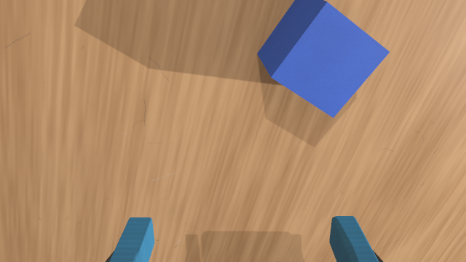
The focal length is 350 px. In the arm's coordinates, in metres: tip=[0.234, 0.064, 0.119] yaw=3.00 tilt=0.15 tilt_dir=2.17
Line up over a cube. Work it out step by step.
Cube: at (320, 54)
Where the gripper would land: (222, 116)
Gap right in the picture ≈ 0.043 m
Gap up in the picture ≈ 0.047 m
Picture right, in the arm's axes = (cos(yaw), sin(yaw)) = (cos(3.00), sin(3.00)) = (-0.990, 0.141)
Picture up, in the arm's axes = (-sin(yaw), cos(yaw)) = (-0.141, -0.990)
Move = gap right · picture right + gap up · picture up = 0.043 · (-0.990, 0.141) + 0.047 · (-0.141, -0.990) = (-0.049, -0.040) m
Target = tip + move = (0.234, 0.064) + (-0.049, -0.040) = (0.185, 0.024) m
Distance to move = √((-0.049)² + (-0.040)²) = 0.063 m
Lined up before the move (within 0.02 m)? 0.063 ≥ 0.02, so no
